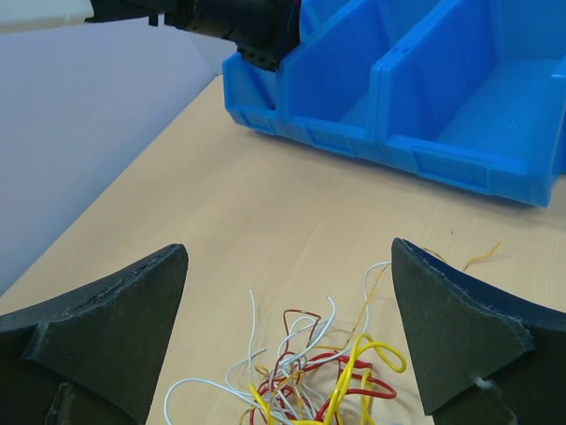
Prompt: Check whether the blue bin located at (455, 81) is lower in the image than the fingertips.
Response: no

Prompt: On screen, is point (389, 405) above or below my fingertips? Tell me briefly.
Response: Point (389, 405) appears below the fingertips in the picture.

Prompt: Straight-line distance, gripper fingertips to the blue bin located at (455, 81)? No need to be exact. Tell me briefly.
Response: approx 336 millimetres

